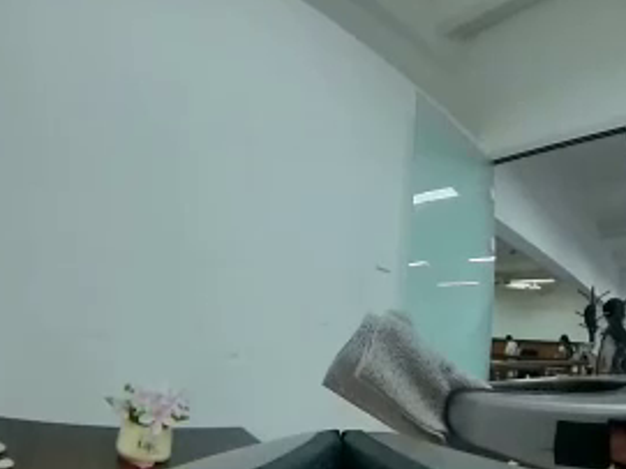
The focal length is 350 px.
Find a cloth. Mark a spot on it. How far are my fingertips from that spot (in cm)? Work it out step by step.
Where the fingertips would meet: pixel (367, 426), depth ≈ 11.0 cm
Cloth: pixel (396, 363), depth ≈ 16.1 cm
Forward = object depth − fingertip depth = 16.1 − 11.0 = 5.1 cm
Right of the fingertips ≈ 1.7 cm
Down from the fingertips ≈ -0.7 cm
Distance = √(forward² + right² + down²) = √(5.1² + 1.7² + (-0.7)²) = 5.4 cm
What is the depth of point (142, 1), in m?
0.981
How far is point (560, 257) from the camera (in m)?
3.405
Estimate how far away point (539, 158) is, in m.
2.380
